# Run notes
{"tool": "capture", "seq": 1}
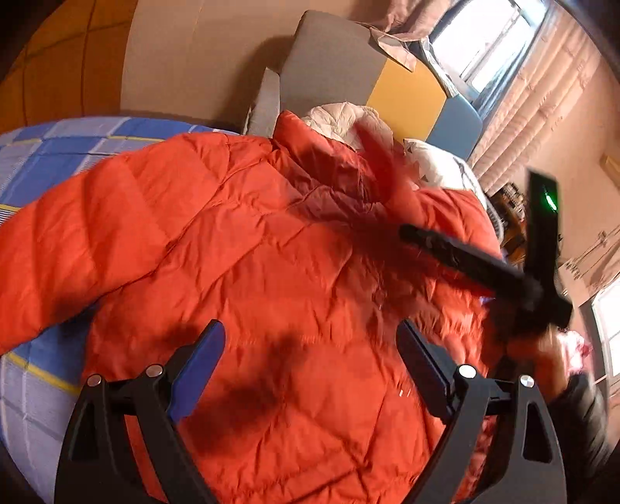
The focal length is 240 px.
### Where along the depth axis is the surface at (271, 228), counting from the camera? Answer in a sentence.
The camera is 22.5 cm from the surface at (271, 228).

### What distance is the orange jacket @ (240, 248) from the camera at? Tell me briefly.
19.4 cm, roughly.

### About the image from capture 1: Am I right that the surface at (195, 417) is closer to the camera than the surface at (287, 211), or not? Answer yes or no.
Yes

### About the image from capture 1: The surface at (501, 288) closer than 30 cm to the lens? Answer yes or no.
Yes

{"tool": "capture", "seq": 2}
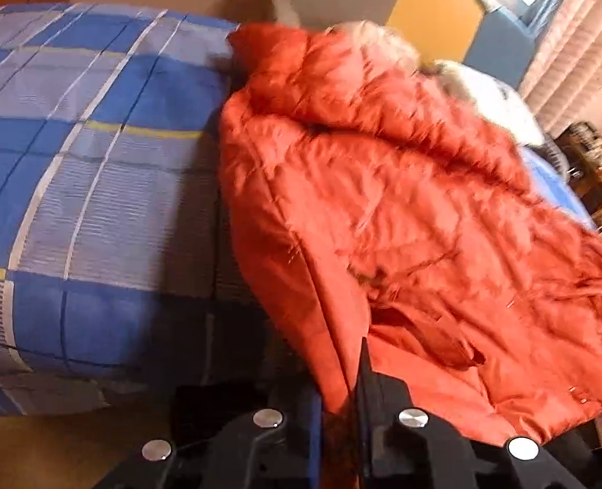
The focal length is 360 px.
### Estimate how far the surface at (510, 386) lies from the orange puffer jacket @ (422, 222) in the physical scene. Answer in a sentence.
They're about 13.3 cm apart.

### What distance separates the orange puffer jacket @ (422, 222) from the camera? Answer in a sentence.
It's roughly 25.3 cm from the lens.

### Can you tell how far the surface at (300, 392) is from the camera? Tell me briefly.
About 9.1 cm.

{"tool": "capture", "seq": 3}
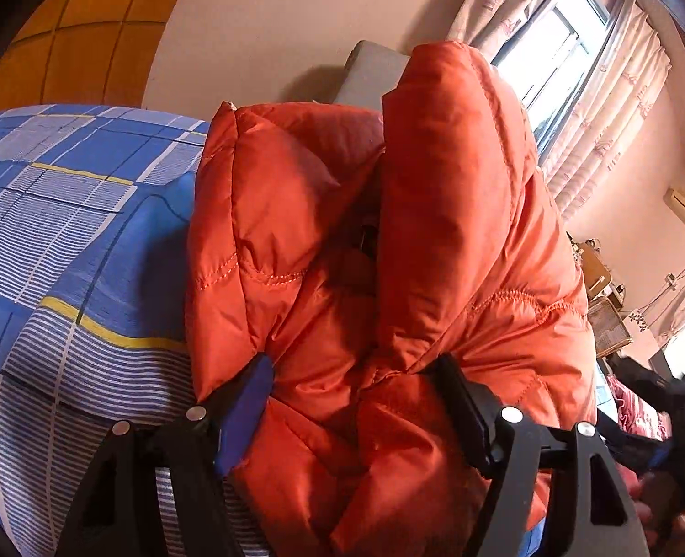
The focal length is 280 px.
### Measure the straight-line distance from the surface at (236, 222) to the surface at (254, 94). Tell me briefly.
Straight line: 133.9 cm.

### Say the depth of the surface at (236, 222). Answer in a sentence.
The camera is 9.3 cm from the surface at (236, 222).

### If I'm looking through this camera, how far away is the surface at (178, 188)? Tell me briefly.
Looks like 21.0 cm.

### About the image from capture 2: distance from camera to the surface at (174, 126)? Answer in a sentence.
I'd estimate 29.6 cm.

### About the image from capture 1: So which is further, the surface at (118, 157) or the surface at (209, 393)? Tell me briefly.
The surface at (118, 157).

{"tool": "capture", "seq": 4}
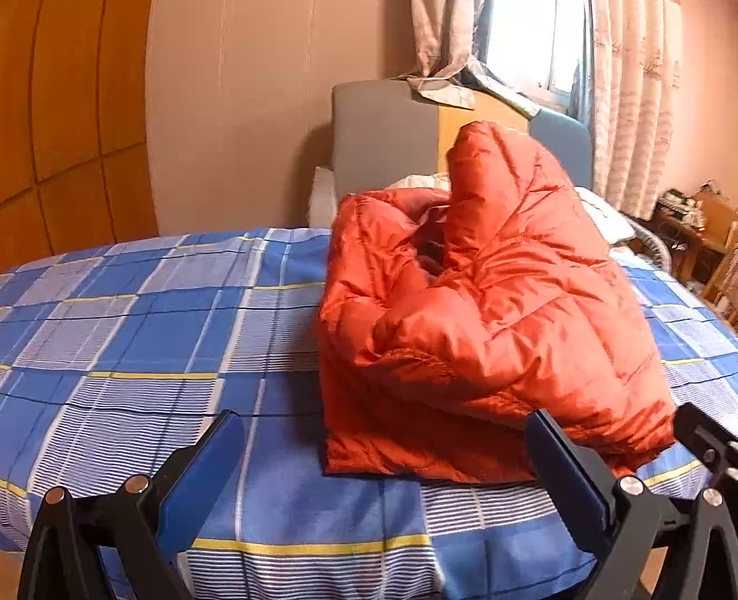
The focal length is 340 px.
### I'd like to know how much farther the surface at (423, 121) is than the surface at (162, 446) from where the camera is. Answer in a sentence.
That's about 88.0 cm.

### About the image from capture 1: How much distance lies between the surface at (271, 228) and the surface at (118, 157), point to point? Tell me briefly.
20.0 cm

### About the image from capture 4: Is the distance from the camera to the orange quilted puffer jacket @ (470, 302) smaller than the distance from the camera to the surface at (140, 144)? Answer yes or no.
Yes

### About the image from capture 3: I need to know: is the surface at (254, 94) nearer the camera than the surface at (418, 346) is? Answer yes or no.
No

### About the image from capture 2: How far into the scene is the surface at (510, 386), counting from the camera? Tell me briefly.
17.1 cm.

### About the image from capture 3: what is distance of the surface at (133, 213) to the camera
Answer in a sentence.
The surface at (133, 213) sits about 16.8 cm away.

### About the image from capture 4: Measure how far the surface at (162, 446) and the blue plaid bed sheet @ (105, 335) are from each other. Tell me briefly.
Roughly 19.3 cm in a straight line.

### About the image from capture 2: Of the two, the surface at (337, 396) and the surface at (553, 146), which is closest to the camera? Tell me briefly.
the surface at (337, 396)

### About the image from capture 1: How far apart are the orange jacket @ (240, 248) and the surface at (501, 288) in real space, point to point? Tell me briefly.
Somewhere around 22.3 cm.

